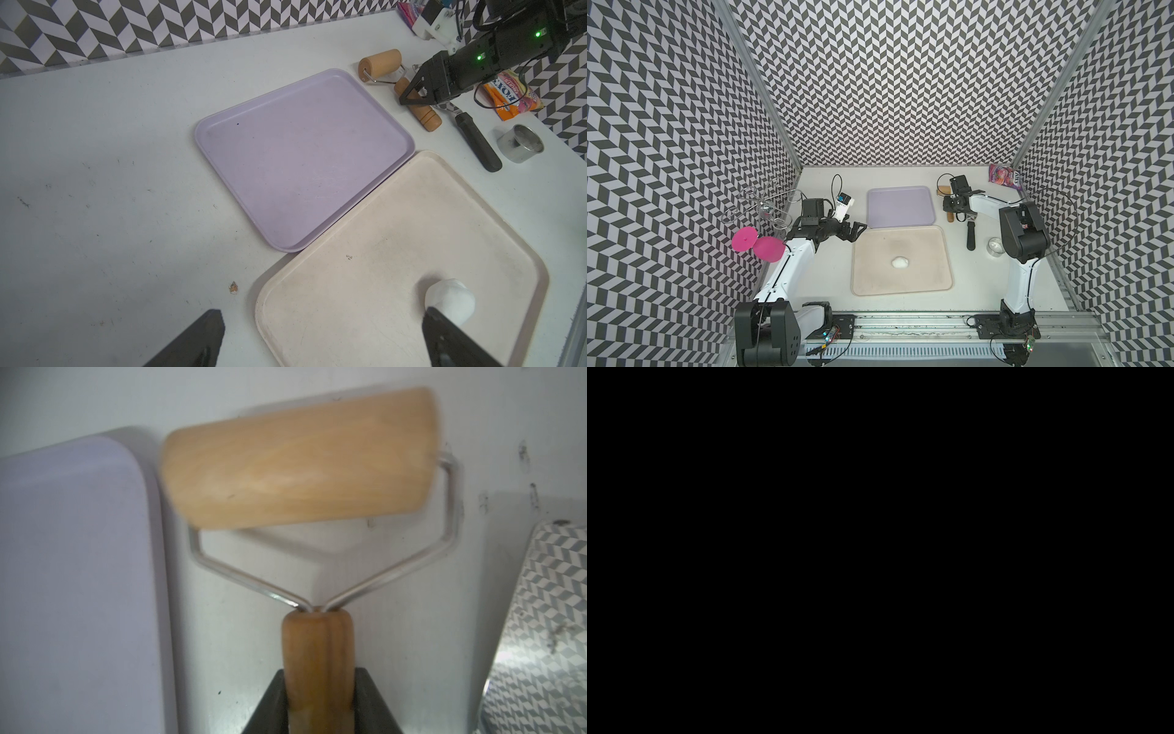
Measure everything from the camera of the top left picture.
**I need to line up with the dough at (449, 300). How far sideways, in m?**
right by 0.180

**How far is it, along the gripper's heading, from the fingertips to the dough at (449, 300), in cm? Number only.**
10.0

